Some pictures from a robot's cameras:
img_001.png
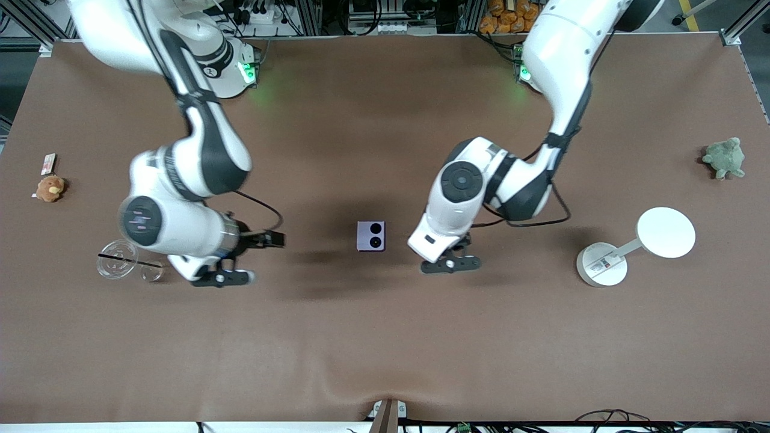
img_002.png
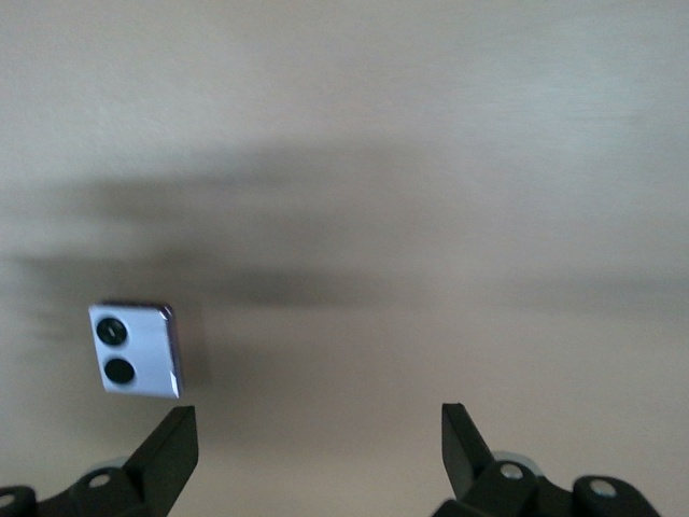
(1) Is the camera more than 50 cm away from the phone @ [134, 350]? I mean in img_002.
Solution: No.
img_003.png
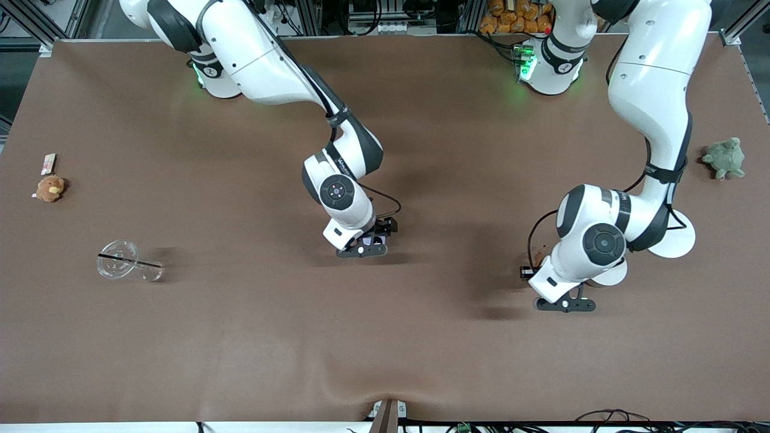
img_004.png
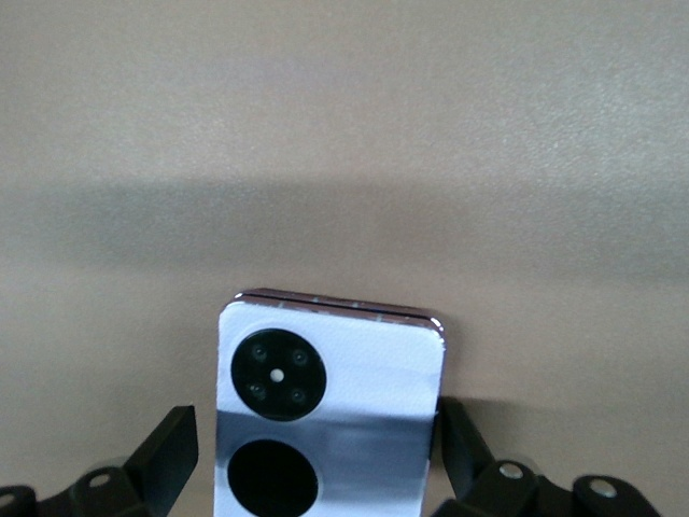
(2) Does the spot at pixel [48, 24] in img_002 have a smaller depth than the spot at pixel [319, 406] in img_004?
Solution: No.
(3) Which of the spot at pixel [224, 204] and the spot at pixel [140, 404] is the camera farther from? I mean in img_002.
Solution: The spot at pixel [140, 404].
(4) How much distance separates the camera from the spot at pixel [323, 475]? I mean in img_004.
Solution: 14 cm.
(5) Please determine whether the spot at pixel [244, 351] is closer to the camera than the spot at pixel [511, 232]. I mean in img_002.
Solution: No.
